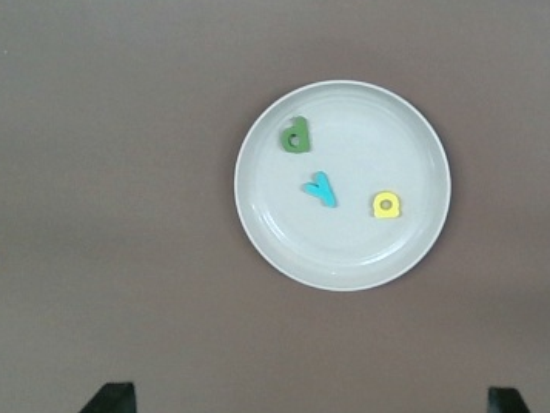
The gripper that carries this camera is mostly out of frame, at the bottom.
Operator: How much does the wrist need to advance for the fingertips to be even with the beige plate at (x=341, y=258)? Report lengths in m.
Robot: 0.413
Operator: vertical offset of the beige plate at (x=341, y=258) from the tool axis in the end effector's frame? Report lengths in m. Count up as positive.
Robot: -0.062
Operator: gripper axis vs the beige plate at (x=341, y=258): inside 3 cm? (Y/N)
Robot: N
